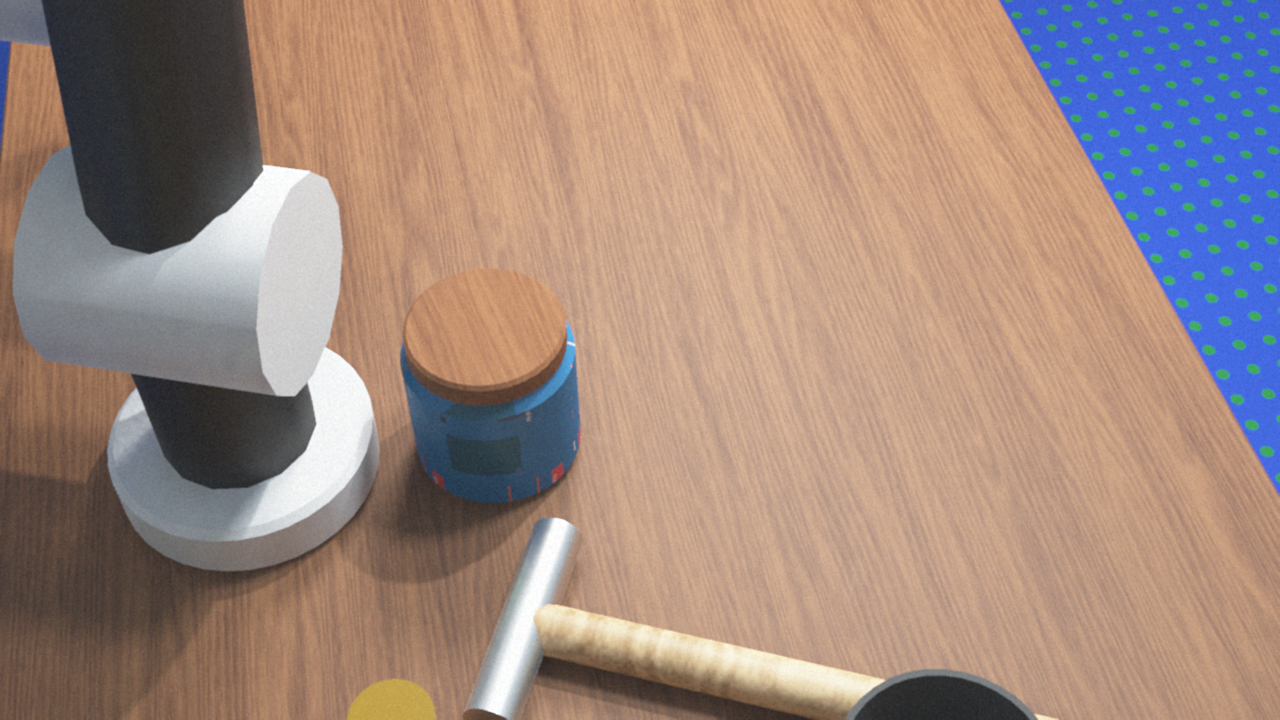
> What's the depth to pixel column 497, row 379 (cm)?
Approximately 76.7 cm.
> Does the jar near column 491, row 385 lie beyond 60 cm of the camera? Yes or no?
Yes.
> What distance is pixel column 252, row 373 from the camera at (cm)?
Approximately 69.9 cm.
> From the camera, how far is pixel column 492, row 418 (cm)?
Approximately 77.7 cm.
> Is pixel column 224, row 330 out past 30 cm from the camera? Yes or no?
Yes.
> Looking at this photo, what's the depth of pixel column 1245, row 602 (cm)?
Approximately 79.2 cm.
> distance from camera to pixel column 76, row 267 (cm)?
Approximately 69.0 cm.
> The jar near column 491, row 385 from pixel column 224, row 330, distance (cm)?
Approximately 13.6 cm.
